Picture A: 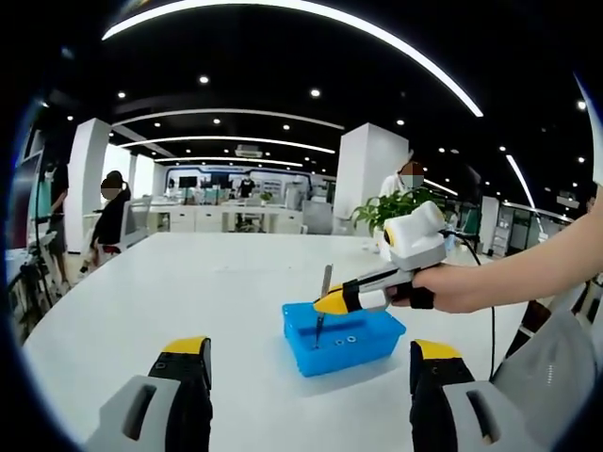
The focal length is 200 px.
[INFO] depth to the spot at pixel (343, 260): 78.5 centimetres
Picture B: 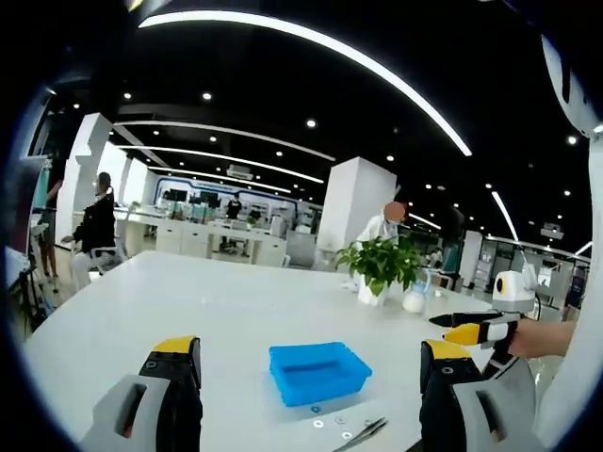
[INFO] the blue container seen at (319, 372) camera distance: 35.4 centimetres
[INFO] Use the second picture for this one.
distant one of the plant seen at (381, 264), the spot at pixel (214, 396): The plant seen at (381, 264)
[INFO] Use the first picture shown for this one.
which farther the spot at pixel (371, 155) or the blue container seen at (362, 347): The spot at pixel (371, 155)
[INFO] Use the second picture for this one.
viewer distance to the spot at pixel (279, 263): 278.1 centimetres
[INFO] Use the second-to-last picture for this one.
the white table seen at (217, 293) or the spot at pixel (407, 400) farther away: The white table seen at (217, 293)
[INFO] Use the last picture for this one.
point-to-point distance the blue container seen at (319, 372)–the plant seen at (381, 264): 50.3 centimetres
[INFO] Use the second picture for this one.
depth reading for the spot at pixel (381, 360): 42.8 centimetres
